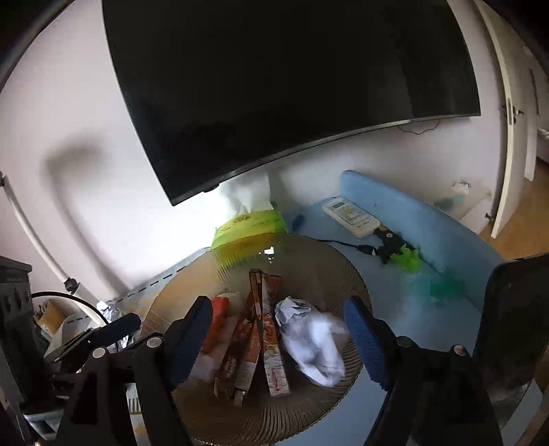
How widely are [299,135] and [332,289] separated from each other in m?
0.217

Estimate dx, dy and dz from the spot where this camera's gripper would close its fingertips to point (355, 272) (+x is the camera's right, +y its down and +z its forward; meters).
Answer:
(0.081, -0.006, 0.078)

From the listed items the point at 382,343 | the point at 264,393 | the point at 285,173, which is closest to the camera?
the point at 382,343

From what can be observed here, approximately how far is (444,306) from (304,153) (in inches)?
14.02

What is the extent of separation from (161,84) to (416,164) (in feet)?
2.099

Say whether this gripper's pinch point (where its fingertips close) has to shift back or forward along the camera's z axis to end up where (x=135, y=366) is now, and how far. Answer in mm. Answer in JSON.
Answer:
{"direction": "back", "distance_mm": 76}

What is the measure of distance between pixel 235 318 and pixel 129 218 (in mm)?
305

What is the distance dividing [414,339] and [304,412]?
147 mm

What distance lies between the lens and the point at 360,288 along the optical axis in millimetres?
193

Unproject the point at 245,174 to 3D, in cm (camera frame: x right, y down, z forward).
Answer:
(-5.8, -12.5, 37.4)

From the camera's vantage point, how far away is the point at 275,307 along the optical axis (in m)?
0.239

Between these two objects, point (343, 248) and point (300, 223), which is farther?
point (300, 223)

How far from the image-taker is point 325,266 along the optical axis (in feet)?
0.793

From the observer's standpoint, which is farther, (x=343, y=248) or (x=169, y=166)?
(x=343, y=248)

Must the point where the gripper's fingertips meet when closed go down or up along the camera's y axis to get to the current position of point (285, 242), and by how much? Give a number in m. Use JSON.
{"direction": "up", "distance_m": 0.037}

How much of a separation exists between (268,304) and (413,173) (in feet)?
1.849

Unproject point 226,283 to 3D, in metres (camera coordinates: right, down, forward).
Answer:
(-0.075, 0.061, 0.307)

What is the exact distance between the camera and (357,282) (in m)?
0.201

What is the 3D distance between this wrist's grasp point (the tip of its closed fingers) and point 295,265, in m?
0.146

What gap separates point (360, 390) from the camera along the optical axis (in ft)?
0.543

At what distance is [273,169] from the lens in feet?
1.274

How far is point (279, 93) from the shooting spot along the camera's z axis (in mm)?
239

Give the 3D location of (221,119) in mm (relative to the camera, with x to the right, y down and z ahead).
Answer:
(-72, -162, 237)

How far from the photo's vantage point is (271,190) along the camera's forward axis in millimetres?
408

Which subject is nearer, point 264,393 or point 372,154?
point 264,393

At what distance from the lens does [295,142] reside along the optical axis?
0.284 meters

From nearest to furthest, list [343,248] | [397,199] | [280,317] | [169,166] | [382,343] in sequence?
1. [382,343]
2. [280,317]
3. [169,166]
4. [397,199]
5. [343,248]
